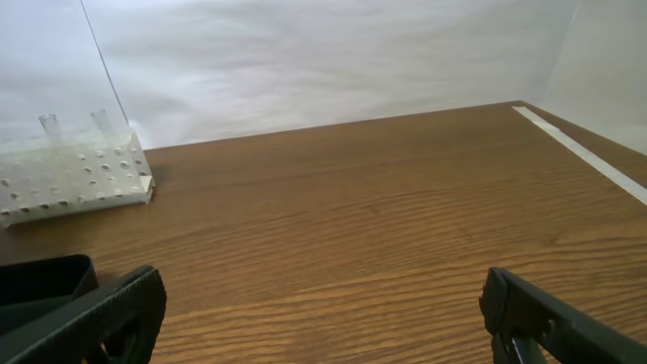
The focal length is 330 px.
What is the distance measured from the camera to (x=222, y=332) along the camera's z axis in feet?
0.896

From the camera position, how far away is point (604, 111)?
610mm

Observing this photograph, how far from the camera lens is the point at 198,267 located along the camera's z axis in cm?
33.8

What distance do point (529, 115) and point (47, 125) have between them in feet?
2.753

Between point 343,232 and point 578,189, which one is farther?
point 578,189

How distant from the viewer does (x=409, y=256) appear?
1.098ft

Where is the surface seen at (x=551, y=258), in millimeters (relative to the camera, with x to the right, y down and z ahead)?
(224, 72, 323)

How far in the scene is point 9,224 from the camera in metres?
0.421

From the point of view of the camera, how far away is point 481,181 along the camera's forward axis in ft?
1.461

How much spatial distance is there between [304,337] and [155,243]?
0.701 feet

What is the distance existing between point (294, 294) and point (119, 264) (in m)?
0.196

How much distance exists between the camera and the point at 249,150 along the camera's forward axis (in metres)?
0.567

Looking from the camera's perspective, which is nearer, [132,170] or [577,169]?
[132,170]

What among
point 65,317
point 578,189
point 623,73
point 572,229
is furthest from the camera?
point 623,73

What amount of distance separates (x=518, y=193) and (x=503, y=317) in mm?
392

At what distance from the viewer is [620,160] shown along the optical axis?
0.472 meters

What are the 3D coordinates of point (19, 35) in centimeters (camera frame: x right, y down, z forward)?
(-43.4, -21.3, 46.9)

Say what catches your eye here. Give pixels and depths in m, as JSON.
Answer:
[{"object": "rack", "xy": [71, 175], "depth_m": 0.411}]
